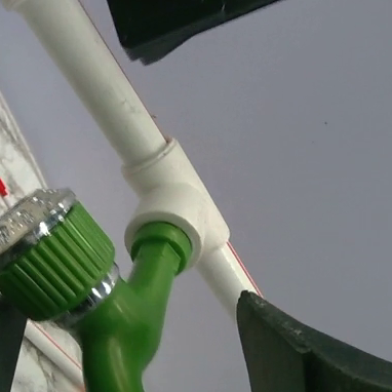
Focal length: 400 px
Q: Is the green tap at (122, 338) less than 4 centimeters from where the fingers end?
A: yes
